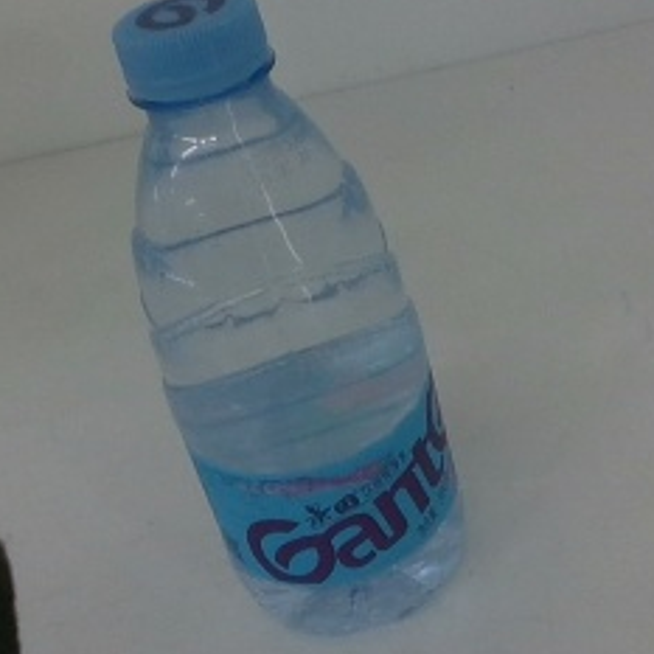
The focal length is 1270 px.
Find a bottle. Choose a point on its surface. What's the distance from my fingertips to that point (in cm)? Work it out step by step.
Where the fingertips would meet: at (394, 632), depth ≈ 11.9 cm
Bottle: at (282, 312), depth ≈ 28.2 cm
Forward = object depth - fingertip depth = 28.2 - 11.9 = 16.3 cm
Right of the fingertips ≈ -1.5 cm
Down from the fingertips ≈ -2.7 cm
Distance = √(forward² + right² + down²) = √(16.3² + (-1.5)² + (-2.7)²) = 16.6 cm
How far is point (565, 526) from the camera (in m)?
0.343
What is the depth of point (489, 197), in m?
0.512
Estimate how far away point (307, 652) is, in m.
0.326
